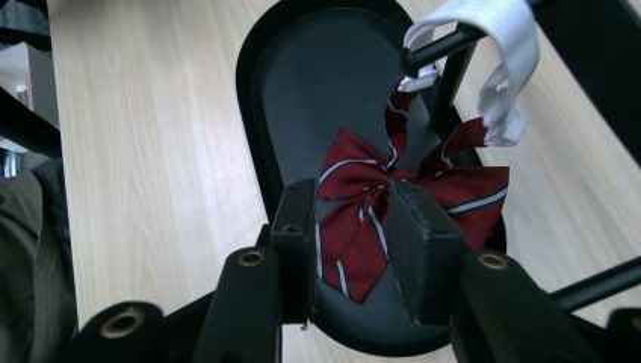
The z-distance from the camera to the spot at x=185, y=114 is 31.7 cm.
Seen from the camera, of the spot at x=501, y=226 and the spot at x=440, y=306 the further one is the spot at x=501, y=226.
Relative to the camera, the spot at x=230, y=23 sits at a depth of 33.1 cm.
